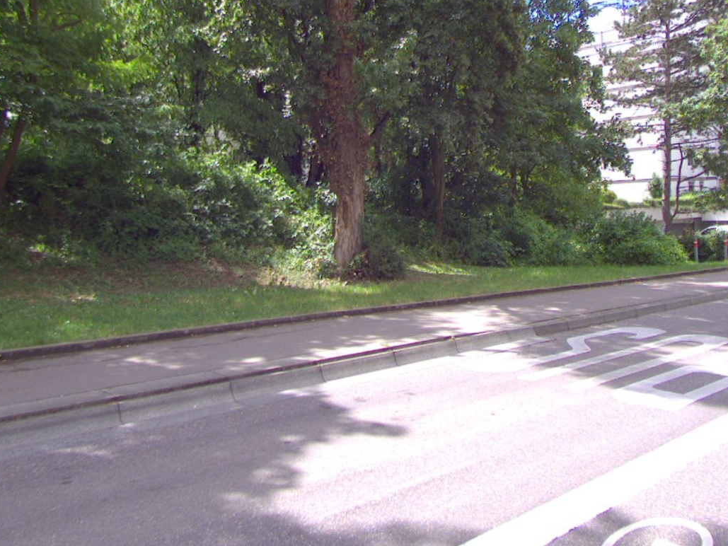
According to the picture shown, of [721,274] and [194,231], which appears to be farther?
[721,274]

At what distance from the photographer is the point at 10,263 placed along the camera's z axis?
1119 cm

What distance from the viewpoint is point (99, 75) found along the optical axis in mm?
12895

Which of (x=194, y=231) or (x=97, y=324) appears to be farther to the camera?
(x=194, y=231)

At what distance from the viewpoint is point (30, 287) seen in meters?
10.4

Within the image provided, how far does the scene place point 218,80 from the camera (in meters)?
24.4

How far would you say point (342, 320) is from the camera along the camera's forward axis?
879cm

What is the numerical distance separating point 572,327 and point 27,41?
8851mm

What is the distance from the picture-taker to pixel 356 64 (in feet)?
40.1

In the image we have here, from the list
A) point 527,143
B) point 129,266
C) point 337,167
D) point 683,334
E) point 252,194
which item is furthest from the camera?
point 527,143

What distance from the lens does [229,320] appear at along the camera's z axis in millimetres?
8182

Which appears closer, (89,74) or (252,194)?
(89,74)

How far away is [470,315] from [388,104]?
4.41 metres

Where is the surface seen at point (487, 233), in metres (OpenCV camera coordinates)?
(3.49, -1.11, 20.30)

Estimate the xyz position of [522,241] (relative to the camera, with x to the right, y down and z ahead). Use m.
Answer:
(4.74, -0.94, 21.63)

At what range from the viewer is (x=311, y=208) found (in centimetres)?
1763

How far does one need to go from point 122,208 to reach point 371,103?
5.52m

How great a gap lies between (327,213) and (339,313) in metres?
7.26

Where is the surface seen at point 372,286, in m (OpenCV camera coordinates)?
(0.12, 0.20, 11.90)

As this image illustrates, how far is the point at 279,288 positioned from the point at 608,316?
16.1ft

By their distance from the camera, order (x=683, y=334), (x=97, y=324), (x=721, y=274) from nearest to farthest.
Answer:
1. (x=97, y=324)
2. (x=683, y=334)
3. (x=721, y=274)

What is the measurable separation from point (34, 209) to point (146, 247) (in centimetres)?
235

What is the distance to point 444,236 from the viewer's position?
19965 mm
